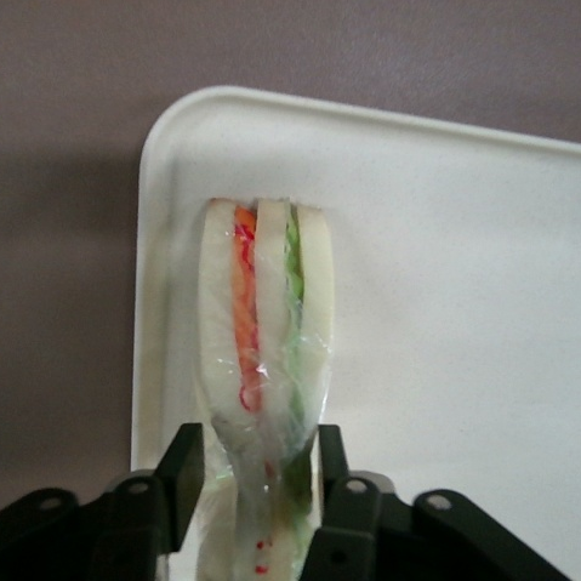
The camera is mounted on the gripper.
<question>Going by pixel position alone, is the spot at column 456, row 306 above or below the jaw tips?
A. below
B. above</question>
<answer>B. above</answer>
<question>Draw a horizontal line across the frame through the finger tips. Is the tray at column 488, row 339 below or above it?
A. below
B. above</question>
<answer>B. above</answer>
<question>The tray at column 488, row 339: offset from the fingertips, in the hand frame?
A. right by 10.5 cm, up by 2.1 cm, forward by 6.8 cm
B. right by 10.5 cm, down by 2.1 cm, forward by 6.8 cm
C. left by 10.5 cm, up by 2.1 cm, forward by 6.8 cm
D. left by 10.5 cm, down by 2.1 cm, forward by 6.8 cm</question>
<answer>A. right by 10.5 cm, up by 2.1 cm, forward by 6.8 cm</answer>
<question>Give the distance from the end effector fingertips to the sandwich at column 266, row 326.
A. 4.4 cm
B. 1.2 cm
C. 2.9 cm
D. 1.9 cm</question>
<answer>A. 4.4 cm</answer>
